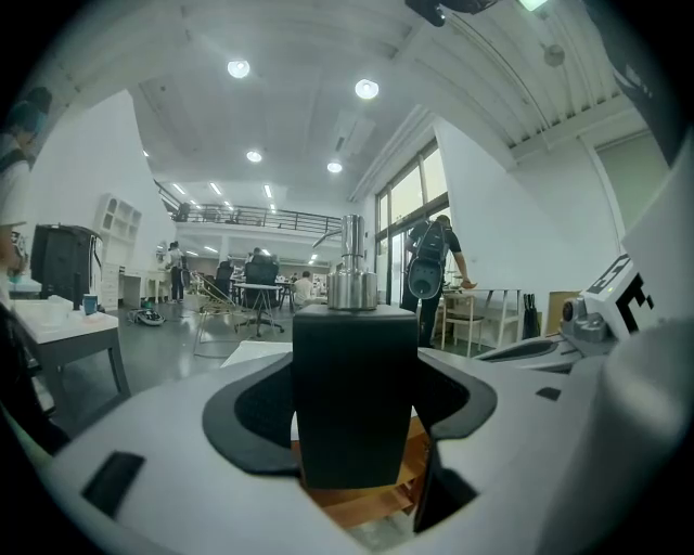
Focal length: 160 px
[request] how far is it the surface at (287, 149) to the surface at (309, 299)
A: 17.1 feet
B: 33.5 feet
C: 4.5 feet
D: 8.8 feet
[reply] A: 17.1 feet
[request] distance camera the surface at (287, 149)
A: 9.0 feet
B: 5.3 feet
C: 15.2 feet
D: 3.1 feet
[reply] C: 15.2 feet
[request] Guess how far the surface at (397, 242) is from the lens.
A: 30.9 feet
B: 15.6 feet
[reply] B: 15.6 feet
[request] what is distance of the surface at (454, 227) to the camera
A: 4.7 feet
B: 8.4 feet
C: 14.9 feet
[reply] B: 8.4 feet
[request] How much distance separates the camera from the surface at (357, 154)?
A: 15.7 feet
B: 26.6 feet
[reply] A: 15.7 feet
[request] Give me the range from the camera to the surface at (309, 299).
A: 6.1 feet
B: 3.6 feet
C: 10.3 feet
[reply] C: 10.3 feet
